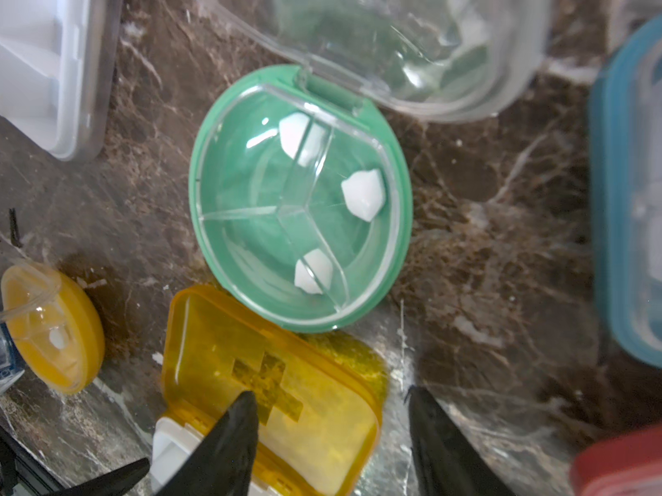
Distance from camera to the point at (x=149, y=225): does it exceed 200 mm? no
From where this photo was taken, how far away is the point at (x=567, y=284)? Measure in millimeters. 78
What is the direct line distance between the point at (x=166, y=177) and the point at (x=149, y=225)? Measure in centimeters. 2.6
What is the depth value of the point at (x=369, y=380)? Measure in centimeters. 10.9
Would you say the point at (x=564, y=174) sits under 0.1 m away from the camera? yes
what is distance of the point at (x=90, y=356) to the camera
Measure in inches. 5.9
